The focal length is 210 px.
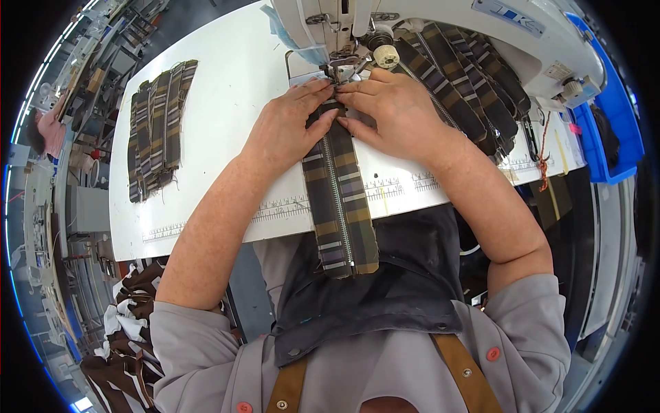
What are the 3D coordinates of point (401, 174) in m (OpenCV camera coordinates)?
(0.089, -0.045, 0.251)

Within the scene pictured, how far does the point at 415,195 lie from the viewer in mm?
248

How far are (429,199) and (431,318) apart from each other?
14.7cm

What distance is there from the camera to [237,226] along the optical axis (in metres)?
0.220

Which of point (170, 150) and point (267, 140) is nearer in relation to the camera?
point (267, 140)

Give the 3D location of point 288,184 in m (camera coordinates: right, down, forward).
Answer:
(-0.052, -0.032, 0.263)

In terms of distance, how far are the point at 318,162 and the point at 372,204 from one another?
84 mm

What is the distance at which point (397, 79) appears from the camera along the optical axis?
0.648 feet

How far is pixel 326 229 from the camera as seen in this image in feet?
0.834

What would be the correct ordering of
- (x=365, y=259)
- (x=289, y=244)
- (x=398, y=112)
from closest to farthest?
(x=398, y=112) < (x=365, y=259) < (x=289, y=244)

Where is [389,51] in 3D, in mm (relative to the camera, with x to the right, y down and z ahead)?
(47, -123, 126)

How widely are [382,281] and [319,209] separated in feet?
0.585

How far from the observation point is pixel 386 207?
0.824 ft

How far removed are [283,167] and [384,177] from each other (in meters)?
0.122

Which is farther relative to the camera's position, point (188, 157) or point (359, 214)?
point (188, 157)

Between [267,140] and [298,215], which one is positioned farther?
[298,215]

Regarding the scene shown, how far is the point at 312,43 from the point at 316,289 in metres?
0.363

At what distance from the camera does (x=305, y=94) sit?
0.222 meters

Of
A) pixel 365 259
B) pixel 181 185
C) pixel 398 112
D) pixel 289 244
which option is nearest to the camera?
pixel 398 112

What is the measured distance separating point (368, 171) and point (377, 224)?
0.256 metres

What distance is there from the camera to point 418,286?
319 mm

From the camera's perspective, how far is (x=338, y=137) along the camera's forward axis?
25.3cm

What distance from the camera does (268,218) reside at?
263mm
